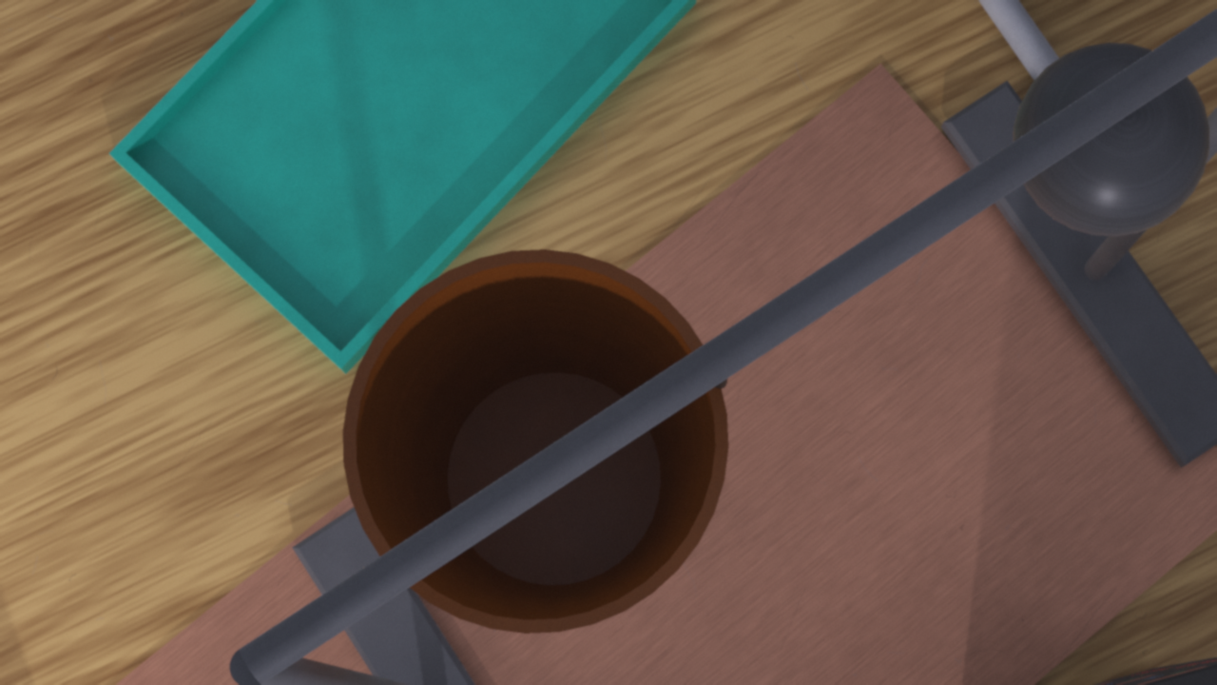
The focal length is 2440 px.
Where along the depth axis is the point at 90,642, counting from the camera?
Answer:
93.1 centimetres
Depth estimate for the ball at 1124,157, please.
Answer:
55.2 centimetres
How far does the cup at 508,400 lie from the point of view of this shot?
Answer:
63.2 centimetres
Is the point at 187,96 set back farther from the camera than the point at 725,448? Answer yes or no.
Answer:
yes
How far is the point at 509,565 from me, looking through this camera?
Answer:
62.5 centimetres
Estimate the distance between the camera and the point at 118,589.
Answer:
93.4 centimetres
